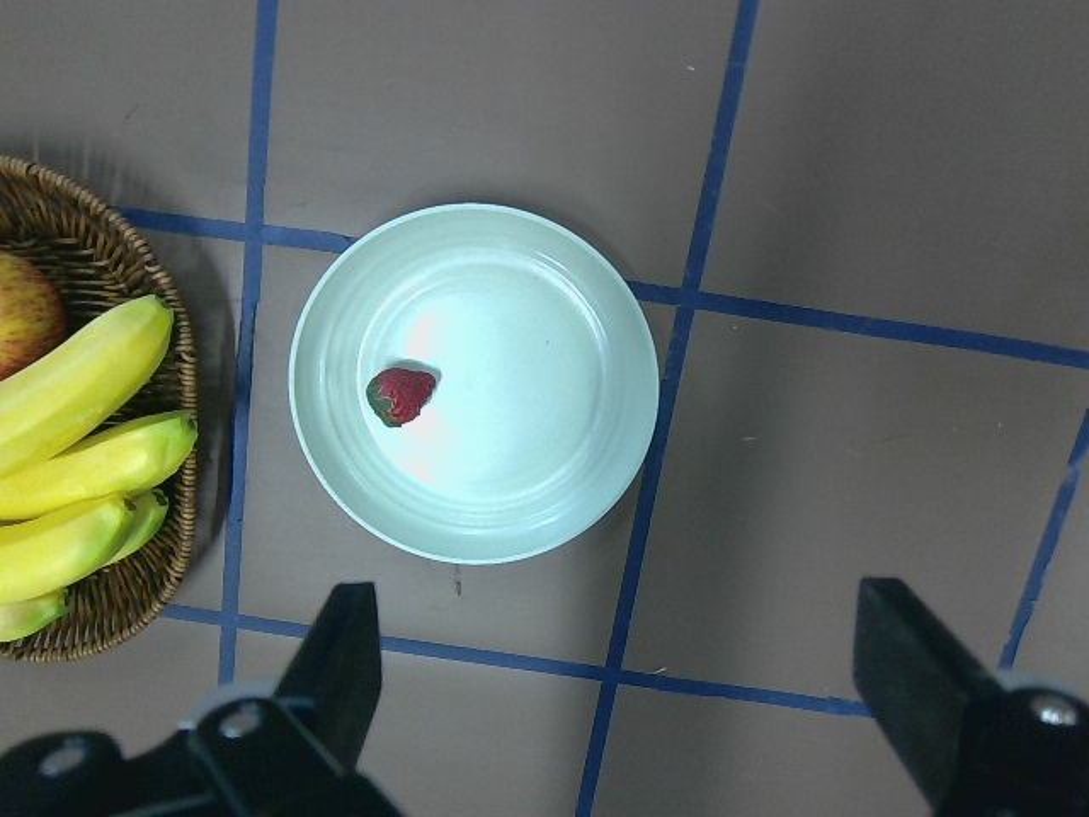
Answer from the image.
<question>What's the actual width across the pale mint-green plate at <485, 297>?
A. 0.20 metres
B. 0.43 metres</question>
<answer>A. 0.20 metres</answer>
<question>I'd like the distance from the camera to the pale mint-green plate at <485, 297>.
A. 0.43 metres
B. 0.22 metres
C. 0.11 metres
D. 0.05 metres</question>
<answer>A. 0.43 metres</answer>
